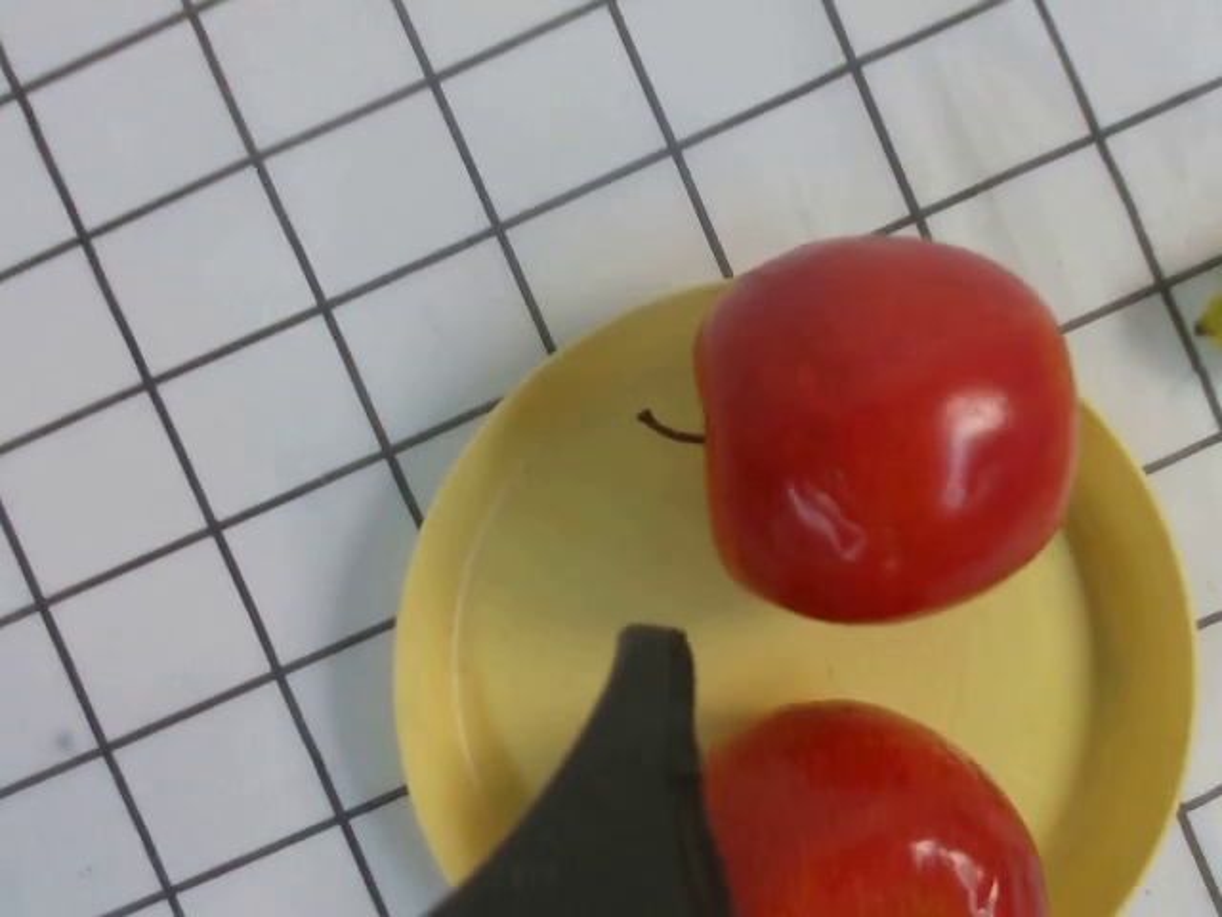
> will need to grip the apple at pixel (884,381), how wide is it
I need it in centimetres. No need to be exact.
Approximately 7 centimetres.
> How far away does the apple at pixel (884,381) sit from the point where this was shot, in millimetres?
Approximately 194 millimetres.
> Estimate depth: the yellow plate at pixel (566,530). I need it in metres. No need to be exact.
Approximately 0.28 metres.
